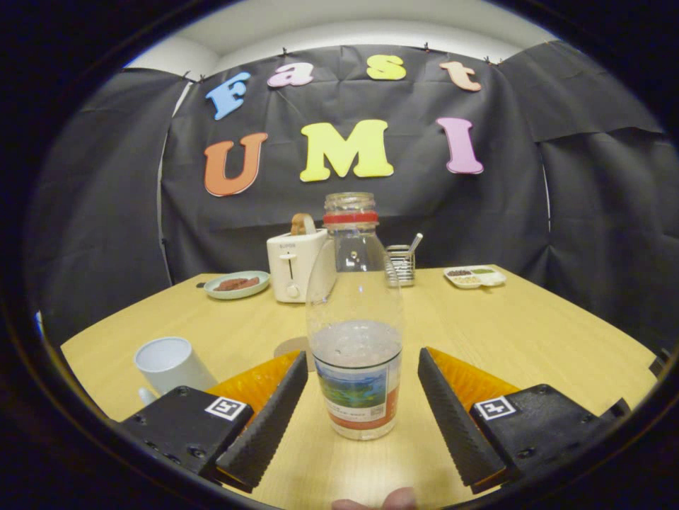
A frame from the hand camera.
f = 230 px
**Could you estimate how much farther the spot at (x=496, y=359) is from the camera than the spot at (x=382, y=428) (cm)? Roughly is fine. Digits only.**
9

**Work out which of the spot at (x=349, y=248) and the spot at (x=246, y=135) is closer to the camera.**
spot at (x=349, y=248)

**I need the actual distance from the spot at (x=246, y=135) to the spot at (x=475, y=178), not the on-screen one. [cm] Roughly is fine. Digits only.**
99

**Would you say the spot at (x=370, y=354) is behind the spot at (x=475, y=178), depth-wise, from the camera's view?**
no

**Give me the range from the camera to the spot at (x=182, y=184). [cm] Roughly is fine. Digits only.**
92

**Find the distance between the spot at (x=182, y=184) and the spot at (x=349, y=248). [cm] Roughly is fine. Digits only.**
120

